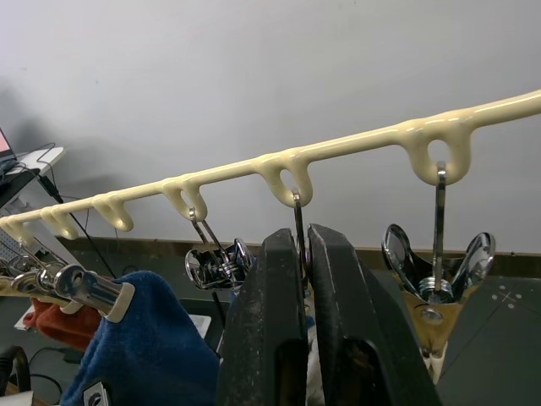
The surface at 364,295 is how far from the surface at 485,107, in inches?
2.9 in

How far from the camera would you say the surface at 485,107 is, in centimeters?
9.9 cm

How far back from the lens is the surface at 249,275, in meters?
0.078 m

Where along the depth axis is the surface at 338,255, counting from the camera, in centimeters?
8.0 cm

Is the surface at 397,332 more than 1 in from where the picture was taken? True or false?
true

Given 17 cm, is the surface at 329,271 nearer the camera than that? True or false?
true

